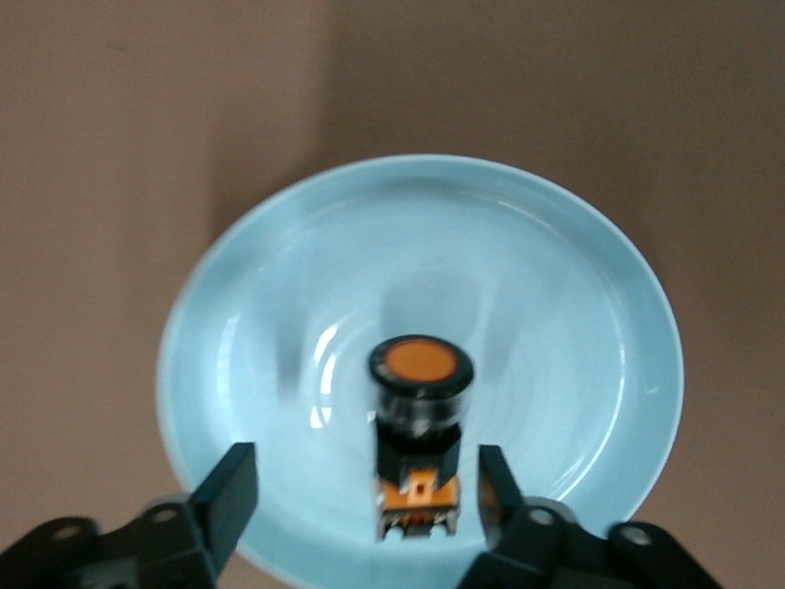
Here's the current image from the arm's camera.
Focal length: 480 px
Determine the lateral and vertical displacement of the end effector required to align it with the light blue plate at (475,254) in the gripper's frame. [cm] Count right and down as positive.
[3.8, -7.8]
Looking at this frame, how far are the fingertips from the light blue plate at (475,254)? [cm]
8.7
